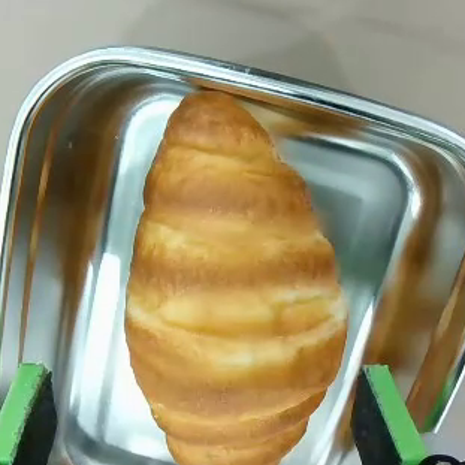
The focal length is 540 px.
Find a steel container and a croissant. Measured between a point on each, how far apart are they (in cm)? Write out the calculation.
Steel container: pixel (23, 204), depth ≈ 13.8 cm
Croissant: pixel (235, 293), depth ≈ 14.2 cm
Gap across the image ≈ 6.1 cm
Depth gap = 14.2 - 13.8 = 0.4 cm
Distance = √(gap across the image² + depth gap²) = √(6.1² + 0.4²) = 6.1 cm
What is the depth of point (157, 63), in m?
0.115
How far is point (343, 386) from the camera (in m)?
0.186
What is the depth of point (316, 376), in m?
0.152
